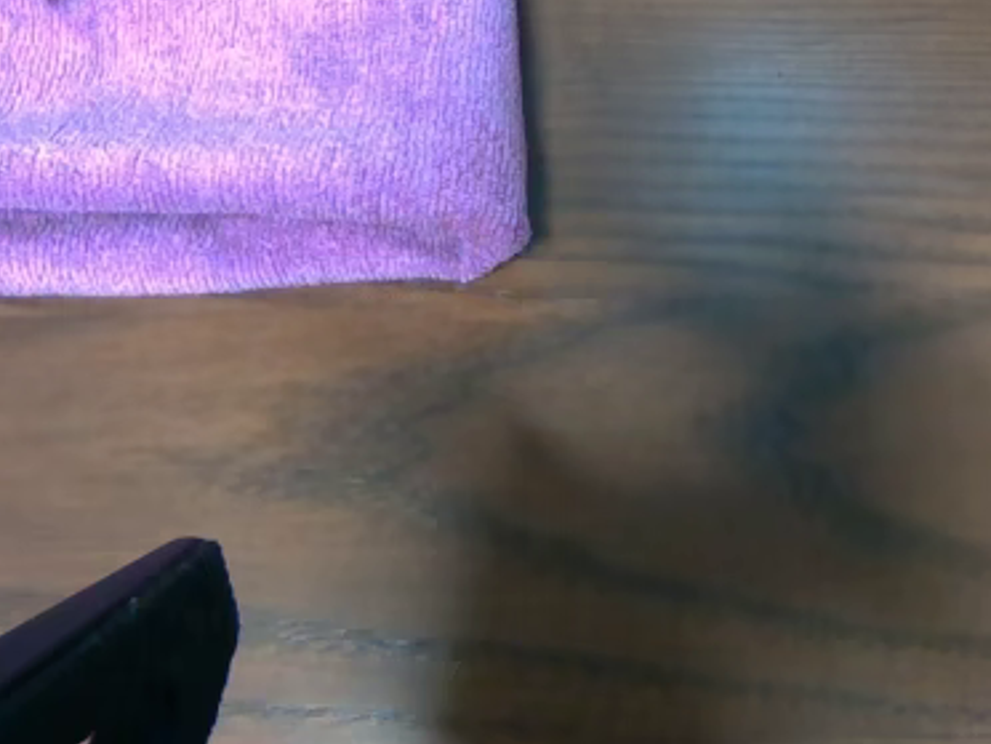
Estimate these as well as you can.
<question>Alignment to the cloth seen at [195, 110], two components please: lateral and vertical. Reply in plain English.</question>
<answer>In the wrist camera view, aligning the jaws with the cloth takes a move of 0.097 metres to the left and 0.017 metres up.</answer>
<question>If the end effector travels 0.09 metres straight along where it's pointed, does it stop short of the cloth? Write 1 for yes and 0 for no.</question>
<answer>1</answer>
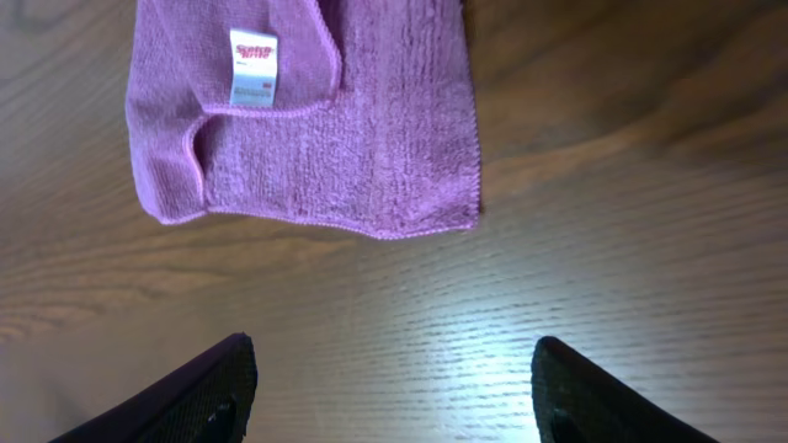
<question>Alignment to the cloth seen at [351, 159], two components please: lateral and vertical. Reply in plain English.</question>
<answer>In the wrist camera view, aligning the jaws with the cloth takes a move of 0.020 metres to the left and 0.017 metres up.</answer>
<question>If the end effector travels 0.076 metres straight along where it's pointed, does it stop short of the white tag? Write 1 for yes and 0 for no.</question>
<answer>1</answer>
